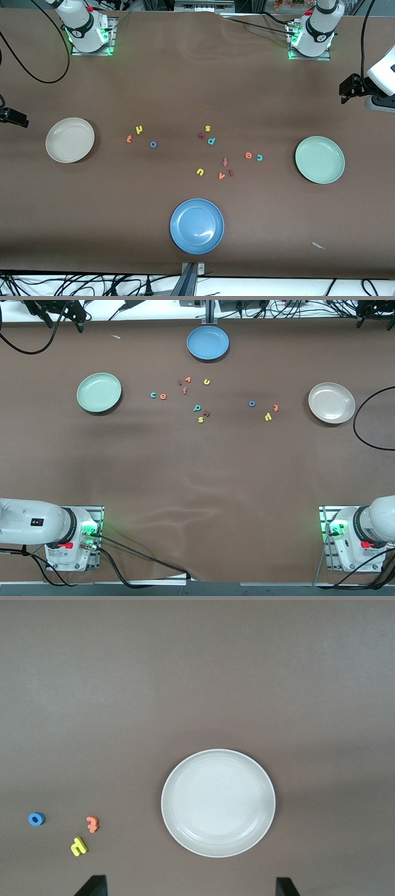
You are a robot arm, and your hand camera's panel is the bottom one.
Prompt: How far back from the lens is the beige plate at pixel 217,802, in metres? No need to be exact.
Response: From the lens, the beige plate at pixel 217,802 is about 0.52 metres away.

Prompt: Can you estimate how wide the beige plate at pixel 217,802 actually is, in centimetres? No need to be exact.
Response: The estimated width of the beige plate at pixel 217,802 is 20 centimetres.

